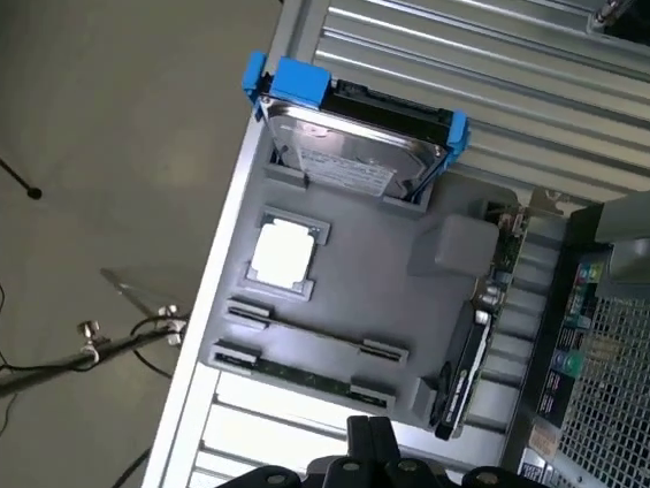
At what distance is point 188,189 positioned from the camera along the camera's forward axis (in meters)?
1.25

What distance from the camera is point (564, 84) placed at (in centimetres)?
38.4

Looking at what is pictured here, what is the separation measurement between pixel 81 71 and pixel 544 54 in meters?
1.30

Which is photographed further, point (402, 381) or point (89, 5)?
point (89, 5)

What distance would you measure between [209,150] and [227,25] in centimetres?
35.9

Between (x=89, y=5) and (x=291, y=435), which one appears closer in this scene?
(x=291, y=435)

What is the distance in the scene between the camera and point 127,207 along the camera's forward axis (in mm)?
1255

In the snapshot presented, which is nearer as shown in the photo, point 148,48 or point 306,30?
point 306,30

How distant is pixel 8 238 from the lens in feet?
4.12

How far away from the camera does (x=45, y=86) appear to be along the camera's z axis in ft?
4.25

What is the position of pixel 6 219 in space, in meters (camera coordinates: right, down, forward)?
(-0.884, -0.068, 1.261)

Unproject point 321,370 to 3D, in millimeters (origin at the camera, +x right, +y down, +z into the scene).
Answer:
(-3, 101, 361)

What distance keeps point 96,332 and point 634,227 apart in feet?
1.87

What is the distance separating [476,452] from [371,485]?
31.1 cm

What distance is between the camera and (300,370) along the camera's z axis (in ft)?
1.19

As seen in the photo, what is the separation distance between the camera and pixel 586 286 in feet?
1.09

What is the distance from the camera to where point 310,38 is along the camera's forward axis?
0.39 metres

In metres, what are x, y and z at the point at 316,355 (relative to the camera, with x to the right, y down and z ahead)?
(-0.006, 0.089, 0.361)

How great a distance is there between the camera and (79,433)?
120.6 centimetres

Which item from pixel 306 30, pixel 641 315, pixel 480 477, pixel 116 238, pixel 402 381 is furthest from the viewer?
pixel 116 238

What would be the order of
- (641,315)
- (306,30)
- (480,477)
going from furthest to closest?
(306,30) > (641,315) > (480,477)

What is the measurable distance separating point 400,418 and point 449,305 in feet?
0.32

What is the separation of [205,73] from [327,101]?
1181 millimetres
